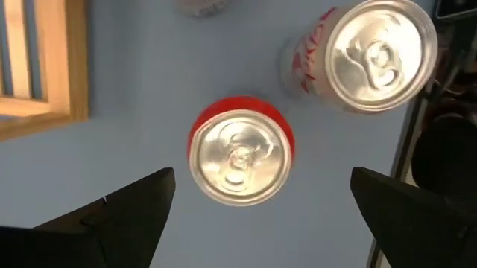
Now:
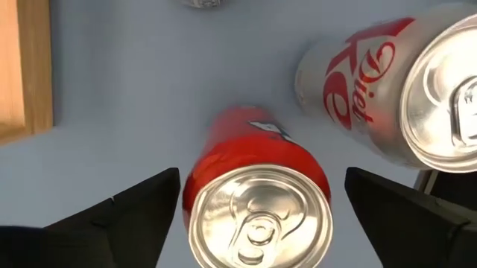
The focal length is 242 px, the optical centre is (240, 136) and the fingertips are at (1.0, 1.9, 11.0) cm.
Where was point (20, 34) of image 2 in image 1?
[67, 44]
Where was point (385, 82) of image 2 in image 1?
[318, 50]
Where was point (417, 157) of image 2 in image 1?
[344, 100]
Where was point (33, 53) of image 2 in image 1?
[76, 58]
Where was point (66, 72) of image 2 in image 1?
[99, 73]
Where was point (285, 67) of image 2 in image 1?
[272, 61]
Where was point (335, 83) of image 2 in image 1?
[296, 61]
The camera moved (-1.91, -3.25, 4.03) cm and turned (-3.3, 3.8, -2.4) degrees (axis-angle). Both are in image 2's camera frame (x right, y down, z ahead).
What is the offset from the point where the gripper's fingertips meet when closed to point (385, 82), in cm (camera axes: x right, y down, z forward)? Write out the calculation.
In image 1: (318, 50)
Lens distortion: small
With the camera's turn undone = (318, 50) rotated by (3.3, -3.8, 2.4) degrees = (306, 39)
Shift in x = 306 − 385 = -79 px
Pixels from centre = 306 − 240 = 66 px
Depth = (focal length × move right − pixels from centre × move ahead) ÷ shift = (242 × (-1.91) − 66 × 4.03) ÷ (-79) = (-462.22 − 265.98) ÷ (-79) = -728.2 ÷ (-79) = 9.2 cm
Right of the camera = (x − centre x) × depth ÷ focal length = (385 − 240) × 9.2 ÷ 242 = 5.5 cm
Down from the camera = (y − centre y) × depth ÷ focal length = (82 − 136) × 9.2 ÷ 242 = -2.1 cm
Offset = (right, down, depth) − fingertips = (5.5, -2.1, 9.2) − (1.0, 1.9, 11.0) = (4.5, -4.0, -1.8) cm
Between the fingers? no
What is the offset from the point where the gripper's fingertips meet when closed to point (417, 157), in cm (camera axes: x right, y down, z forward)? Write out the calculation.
In image 1: (344, 100)
Lens distortion: small
With the camera's turn undone = (344, 100) rotated by (3.3, -3.8, 2.4) degrees = (328, 91)
Shift in x = 328 − 417 = -89 px
Pixels from centre = 328 − 240 = 88 px
Depth = (focal length × move right − pixels from centre × move ahead) ÷ shift = (242 × (-1.91) − 88 × 4.03) ÷ (-89) = (-462.22 − 354.64) ÷ (-89) = -816.86 ÷ (-89) = 9.2 cm
Right of the camera = (x − centre x) × depth ÷ focal length = (417 − 240) × 9.2 ÷ 242 = 6.7 cm
Down from the camera = (y − centre y) × depth ÷ focal length = (157 − 136) × 9.2 ÷ 242 = 0.8 cm
Offset = (right, down, depth) − fingertips = (6.7, 0.8, 9.2) − (1.0, 1.9, 11.0) = (5.7, -1.1, -1.8) cm
Between the fingers? no
